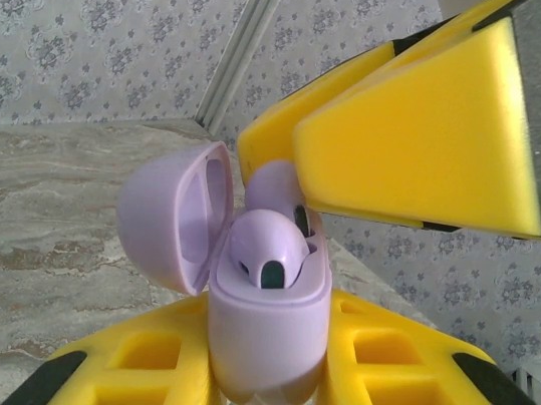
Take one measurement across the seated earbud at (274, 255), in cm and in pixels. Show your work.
Physical span ≈ 1.3 cm
Opposite edges: (238, 219), (296, 277)
Span in pixels = √((296 − 238)² + (277 − 219)²) = 82 px
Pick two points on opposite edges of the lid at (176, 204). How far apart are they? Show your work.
Physical span ≈ 2.5 cm
Opposite edges: (148, 278), (199, 146)
Span in pixels = √((199 − 148)² + (278 − 146)²) = 142 px
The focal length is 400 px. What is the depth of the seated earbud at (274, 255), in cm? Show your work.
Depth = focal length × physical span / span in pixels = 400 × 1.3 / 82 = 6.3 cm
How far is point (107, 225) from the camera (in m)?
0.454
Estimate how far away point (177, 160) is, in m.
0.069
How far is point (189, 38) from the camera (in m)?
0.716
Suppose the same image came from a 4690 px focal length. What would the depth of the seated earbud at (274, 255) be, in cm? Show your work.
Depth = focal length × physical span / span in pixels = 4690 × 1.3 / 82 = 74.4 cm
